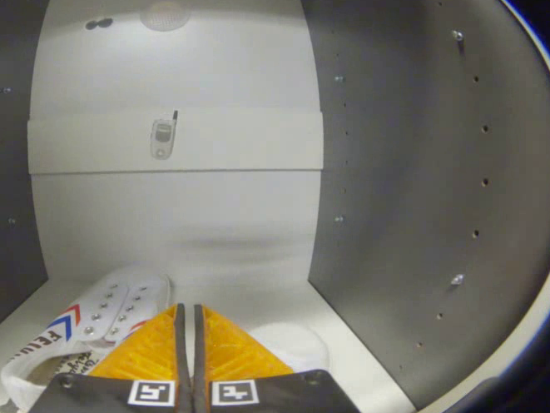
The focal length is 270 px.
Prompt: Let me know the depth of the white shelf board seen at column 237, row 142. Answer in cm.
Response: 28.0 cm.

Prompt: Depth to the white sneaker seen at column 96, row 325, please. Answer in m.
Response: 0.152 m.

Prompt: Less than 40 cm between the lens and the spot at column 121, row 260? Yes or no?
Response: Yes.

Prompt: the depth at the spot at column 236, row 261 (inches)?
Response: 12.2 in.

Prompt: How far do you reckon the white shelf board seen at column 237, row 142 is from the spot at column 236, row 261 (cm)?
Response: 15.4 cm.

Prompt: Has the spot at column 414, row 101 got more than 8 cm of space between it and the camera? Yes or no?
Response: Yes.

